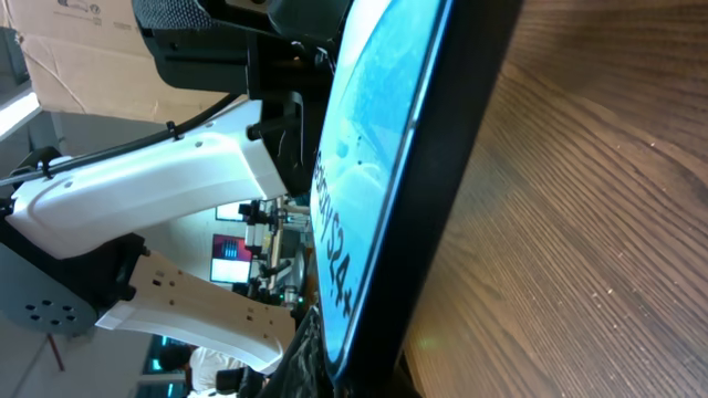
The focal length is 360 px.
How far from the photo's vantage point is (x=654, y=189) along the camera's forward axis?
19.6 cm

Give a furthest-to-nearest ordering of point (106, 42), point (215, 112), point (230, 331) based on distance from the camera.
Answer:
point (106, 42)
point (230, 331)
point (215, 112)

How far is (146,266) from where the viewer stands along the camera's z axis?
33.1cm

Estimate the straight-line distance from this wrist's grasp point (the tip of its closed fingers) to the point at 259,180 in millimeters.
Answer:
163

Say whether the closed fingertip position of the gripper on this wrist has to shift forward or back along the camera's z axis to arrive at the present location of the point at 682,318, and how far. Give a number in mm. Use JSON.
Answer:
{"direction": "forward", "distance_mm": 83}

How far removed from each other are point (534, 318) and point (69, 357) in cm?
460.2

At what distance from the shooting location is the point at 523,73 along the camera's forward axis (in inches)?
12.05

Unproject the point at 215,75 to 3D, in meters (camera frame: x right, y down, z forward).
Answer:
(-0.077, -0.069, 0.203)

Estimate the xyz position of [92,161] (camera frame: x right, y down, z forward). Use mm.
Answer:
(-187, -26, 258)

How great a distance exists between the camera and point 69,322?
29.0 centimetres

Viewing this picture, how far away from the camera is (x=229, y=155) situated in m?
0.230

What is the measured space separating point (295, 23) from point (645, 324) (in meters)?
0.231

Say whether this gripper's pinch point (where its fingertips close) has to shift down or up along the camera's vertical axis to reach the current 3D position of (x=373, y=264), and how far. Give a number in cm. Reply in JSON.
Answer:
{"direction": "up", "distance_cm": 2.6}

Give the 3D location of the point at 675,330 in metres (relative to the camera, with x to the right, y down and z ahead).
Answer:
(0.164, 0.067, 0.180)

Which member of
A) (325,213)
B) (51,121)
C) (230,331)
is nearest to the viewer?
(325,213)

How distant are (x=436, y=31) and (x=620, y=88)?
0.246m

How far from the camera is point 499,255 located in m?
0.314

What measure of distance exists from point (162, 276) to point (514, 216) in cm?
32.4

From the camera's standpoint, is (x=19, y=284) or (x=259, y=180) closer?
(x=259, y=180)

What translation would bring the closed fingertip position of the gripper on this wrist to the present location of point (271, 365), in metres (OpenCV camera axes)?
(-0.089, 0.153, 0.305)

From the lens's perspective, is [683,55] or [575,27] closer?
[683,55]

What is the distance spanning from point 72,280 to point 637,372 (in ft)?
1.245

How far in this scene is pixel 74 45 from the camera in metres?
0.744

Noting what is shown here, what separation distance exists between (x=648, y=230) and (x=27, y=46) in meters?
1.033

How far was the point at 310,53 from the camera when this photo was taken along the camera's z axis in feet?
0.664

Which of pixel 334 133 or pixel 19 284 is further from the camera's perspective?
pixel 19 284

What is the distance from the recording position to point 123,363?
3749mm
